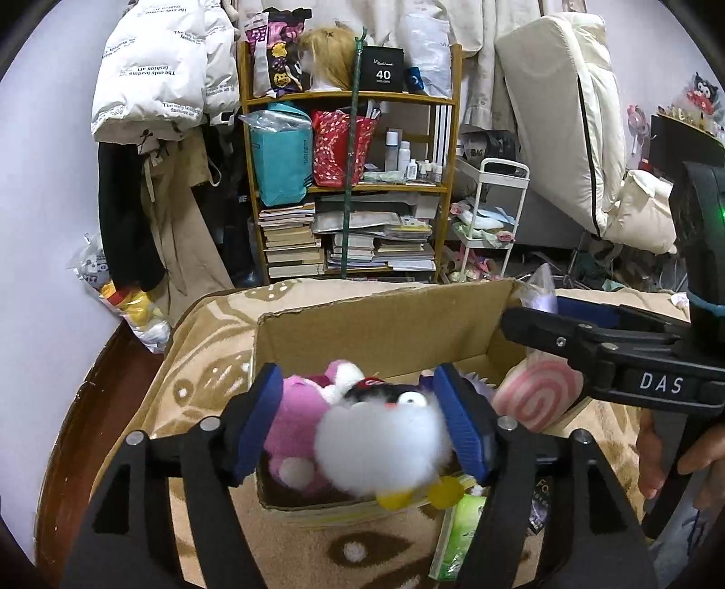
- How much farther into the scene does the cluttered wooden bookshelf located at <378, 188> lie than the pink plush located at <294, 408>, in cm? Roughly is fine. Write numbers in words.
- Seventy-seven centimetres
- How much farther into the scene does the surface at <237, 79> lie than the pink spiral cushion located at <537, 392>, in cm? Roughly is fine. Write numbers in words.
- Forty-one centimetres
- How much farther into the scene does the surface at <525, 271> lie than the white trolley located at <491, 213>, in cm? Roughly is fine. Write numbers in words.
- Thirty-two centimetres
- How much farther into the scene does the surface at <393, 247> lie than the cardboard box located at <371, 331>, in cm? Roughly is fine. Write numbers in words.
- Eighty-three centimetres
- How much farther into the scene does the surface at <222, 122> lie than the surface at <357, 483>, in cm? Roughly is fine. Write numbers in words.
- Fifty-two centimetres
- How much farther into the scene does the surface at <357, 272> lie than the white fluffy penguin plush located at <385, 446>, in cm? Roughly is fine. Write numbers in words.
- Ninety-eight centimetres
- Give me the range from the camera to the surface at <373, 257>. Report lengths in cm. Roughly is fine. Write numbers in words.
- One hundred six centimetres
